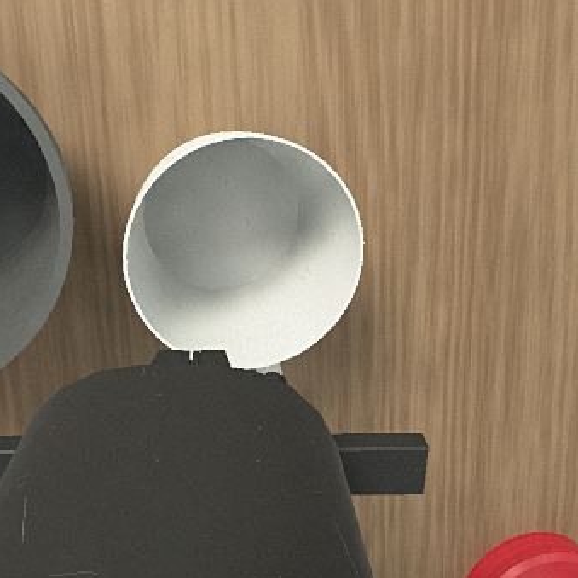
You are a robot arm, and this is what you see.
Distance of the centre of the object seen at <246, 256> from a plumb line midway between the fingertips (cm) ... 3.1
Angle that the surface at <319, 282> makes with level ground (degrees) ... 86
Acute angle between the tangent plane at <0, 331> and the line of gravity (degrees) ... 8
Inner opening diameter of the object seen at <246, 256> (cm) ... 8.5
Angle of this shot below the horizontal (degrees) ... 68
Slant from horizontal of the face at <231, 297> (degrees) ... 82
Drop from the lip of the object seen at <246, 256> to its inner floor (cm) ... 7.4
